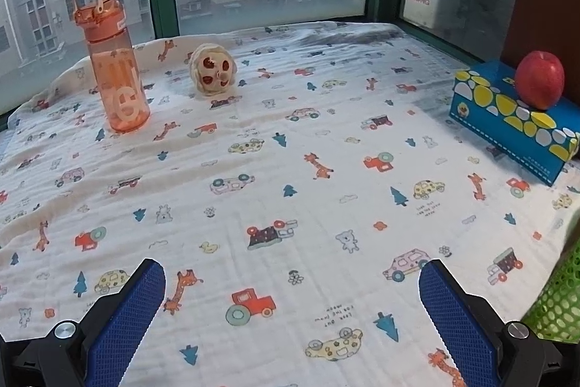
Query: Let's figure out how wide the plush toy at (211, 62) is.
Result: Maybe 80 millimeters.
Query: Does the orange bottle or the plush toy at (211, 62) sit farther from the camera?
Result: The plush toy, it's more distant.
